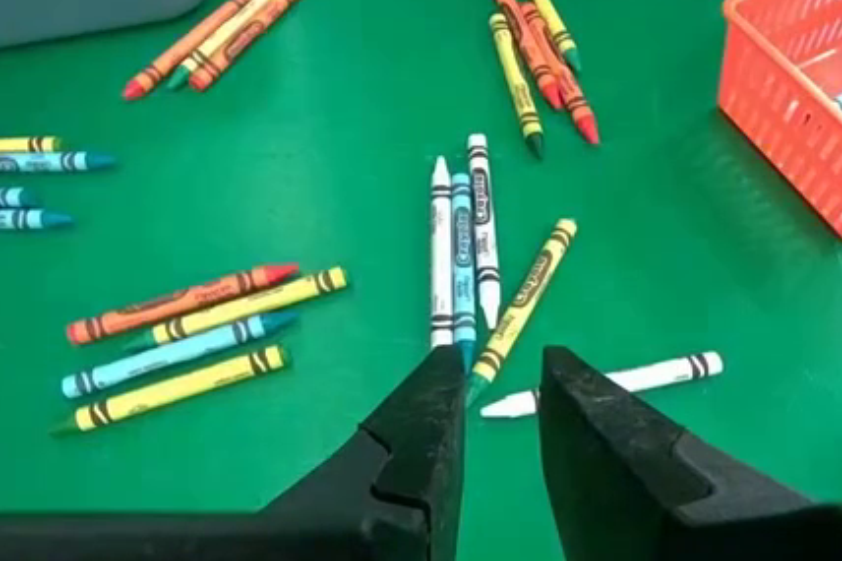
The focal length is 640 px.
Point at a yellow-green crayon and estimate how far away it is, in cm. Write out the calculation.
Pixel: (252, 365)
Endpoints: (55, 428), (285, 354)
Size in pixels = sqrt((285 - 55)^2 + (428 - 354)^2) = 242 px
Physical size ≈ 9.0 cm
Depth = focal length * physical size / size in pixels = 640 * 9.0 / 242 = 23.8 cm
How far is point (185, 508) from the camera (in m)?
0.226
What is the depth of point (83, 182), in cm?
29.2
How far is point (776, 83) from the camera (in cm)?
25.2
